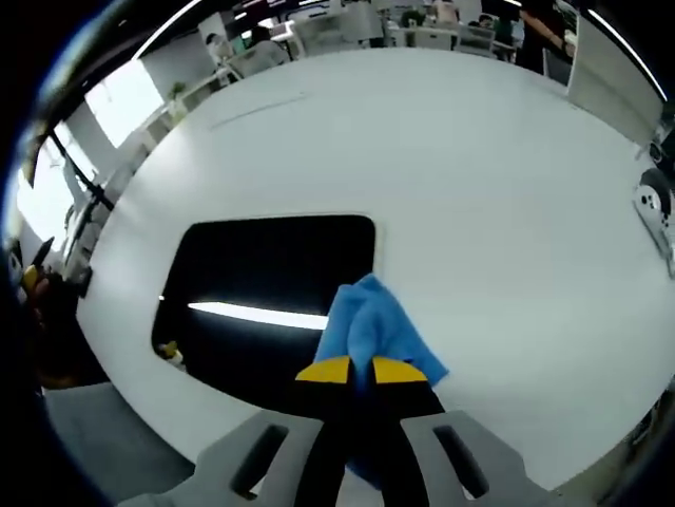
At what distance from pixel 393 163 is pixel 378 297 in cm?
15.1

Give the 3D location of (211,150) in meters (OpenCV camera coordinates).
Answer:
(-0.265, -0.207, 0.330)

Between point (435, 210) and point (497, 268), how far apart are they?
7.1 centimetres

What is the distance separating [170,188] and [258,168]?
22.9 centimetres

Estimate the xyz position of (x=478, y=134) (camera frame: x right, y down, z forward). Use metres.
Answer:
(0.168, -0.162, 0.223)

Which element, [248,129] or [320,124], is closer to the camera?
[320,124]

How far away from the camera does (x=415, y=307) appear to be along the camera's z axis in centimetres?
14.3

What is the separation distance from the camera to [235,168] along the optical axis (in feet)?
0.881

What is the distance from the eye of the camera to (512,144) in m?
0.209

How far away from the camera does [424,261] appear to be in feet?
0.517

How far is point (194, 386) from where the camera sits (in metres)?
0.133

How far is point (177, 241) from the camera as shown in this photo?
22.3 cm

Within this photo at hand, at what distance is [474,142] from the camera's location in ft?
0.711

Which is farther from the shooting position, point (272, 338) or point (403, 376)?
point (272, 338)

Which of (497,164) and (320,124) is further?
(320,124)

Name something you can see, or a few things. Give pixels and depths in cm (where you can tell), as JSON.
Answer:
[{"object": "blue cleaning cloth", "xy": [374, 327], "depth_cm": 11.6}, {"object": "white table", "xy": [474, 190], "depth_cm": 18.1}, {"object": "dark rectangular mirror", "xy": [264, 285]}]

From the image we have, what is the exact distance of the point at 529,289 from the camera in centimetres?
13.0

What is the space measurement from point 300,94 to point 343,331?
19.05 inches
